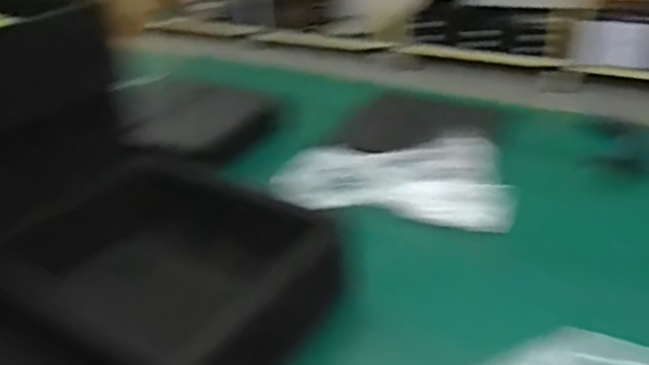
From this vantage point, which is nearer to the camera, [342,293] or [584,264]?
[342,293]

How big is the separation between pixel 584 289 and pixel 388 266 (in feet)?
0.89

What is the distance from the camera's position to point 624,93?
2.56m

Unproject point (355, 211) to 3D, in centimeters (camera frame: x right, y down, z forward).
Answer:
(4.5, 4.3, 85.8)

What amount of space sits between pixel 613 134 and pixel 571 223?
31.0 centimetres

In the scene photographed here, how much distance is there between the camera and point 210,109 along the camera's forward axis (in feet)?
4.00

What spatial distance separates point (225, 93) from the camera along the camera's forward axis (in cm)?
123.6

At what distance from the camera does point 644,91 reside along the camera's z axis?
8.222 ft

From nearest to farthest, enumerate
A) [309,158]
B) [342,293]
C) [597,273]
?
1. [342,293]
2. [597,273]
3. [309,158]

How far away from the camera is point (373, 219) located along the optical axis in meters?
0.85

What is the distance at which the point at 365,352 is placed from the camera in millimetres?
820

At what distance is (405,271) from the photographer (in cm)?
83.7

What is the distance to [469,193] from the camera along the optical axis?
885 mm

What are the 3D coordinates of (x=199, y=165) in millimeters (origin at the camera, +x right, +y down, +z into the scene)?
(-222, -31, 1027)

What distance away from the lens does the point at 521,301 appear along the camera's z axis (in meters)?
0.83

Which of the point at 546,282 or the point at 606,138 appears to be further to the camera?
the point at 606,138

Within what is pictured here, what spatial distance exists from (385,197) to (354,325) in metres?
0.20

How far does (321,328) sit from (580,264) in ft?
1.25

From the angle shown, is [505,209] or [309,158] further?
[309,158]

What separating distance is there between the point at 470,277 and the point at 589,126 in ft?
1.39

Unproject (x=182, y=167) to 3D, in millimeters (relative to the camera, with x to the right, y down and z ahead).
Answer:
(-239, -25, 977)

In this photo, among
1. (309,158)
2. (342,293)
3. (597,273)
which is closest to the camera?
(342,293)

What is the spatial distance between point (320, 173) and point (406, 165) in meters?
0.15
